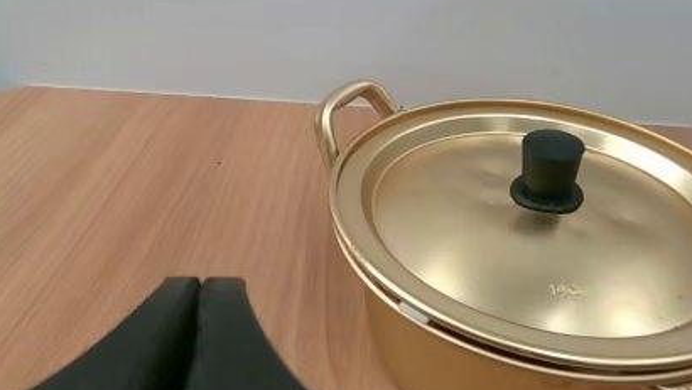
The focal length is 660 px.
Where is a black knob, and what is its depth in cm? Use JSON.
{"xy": [546, 188], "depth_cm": 25.0}
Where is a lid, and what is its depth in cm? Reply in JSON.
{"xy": [588, 243], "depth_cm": 23.6}
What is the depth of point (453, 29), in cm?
45.3
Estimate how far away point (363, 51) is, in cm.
47.3
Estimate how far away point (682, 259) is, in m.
0.234
